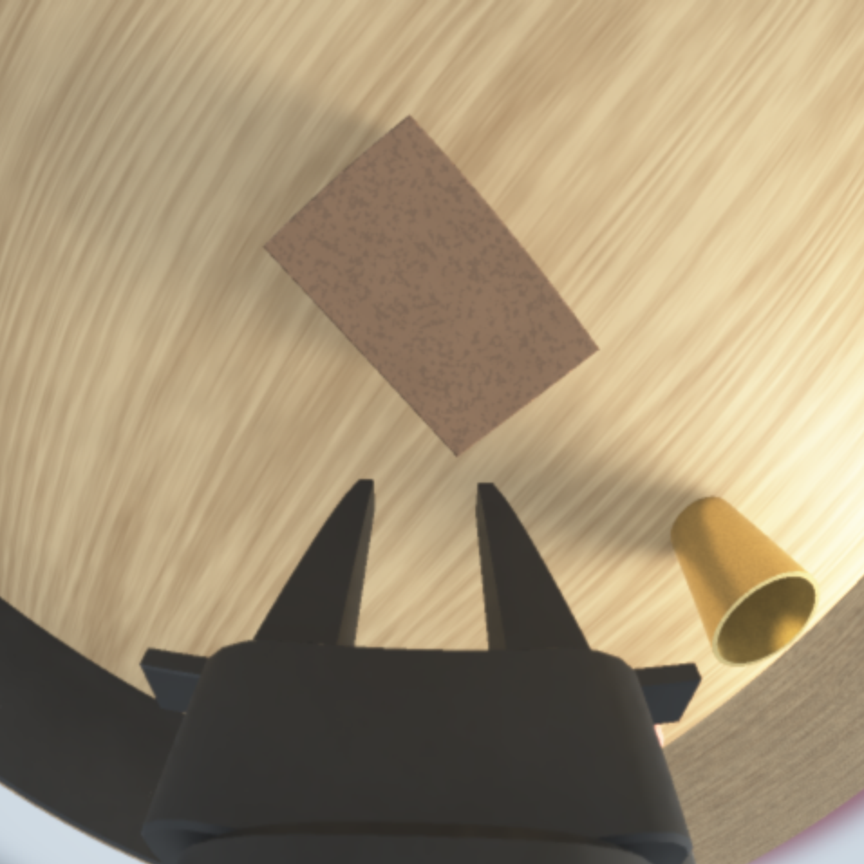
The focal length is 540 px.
Question: Is the tool tip left of the cup? Reply YES or NO.
Answer: YES

Question: Distance and direction, both horizontal and vertical, from the gripper's aim to the box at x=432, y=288, in centimeters?
Answer: right 0.2 cm, up 6.3 cm

Question: How much left-right adjustment before the fingers are lined up with the spot at x=40, y=152, in centimeters?
Answer: left 22.4 cm

Question: How far away is the spot at x=190, y=203 from the hand's fingertips, in centimeters?
Answer: about 19.6 cm

Question: How far must the jaws travel forward to reach the level of the cup, in centimeters?
Answer: about 4.0 cm

Question: What's the vertical misalignment between the gripper heading and the cup, seen in the wrist cam, in centimeters?
Answer: down 7.5 cm

